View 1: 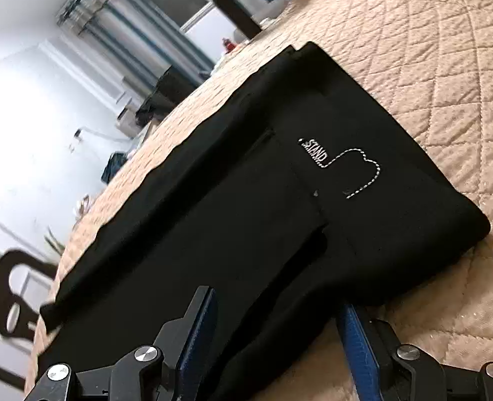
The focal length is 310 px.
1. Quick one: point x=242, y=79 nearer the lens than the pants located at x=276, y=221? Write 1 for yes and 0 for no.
0
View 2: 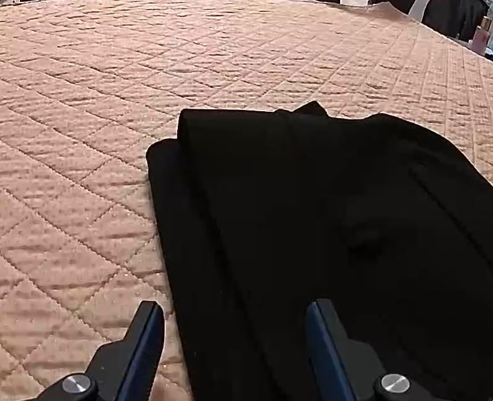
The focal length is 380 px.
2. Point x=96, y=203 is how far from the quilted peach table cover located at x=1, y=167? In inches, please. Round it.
About 3 inches apart.
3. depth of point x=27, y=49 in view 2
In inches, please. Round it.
The camera is 14 inches from point x=27, y=49 in view 2.
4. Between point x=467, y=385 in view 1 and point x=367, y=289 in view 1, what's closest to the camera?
Point x=467, y=385 in view 1 sits closer.
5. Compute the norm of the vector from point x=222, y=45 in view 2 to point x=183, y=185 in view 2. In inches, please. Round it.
Roughly 10 inches in a straight line.
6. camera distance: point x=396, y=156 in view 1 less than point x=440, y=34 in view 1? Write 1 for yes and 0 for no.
1
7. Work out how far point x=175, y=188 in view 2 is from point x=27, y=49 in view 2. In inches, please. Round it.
I'd say 12 inches.
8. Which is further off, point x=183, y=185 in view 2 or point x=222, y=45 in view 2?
Point x=222, y=45 in view 2.
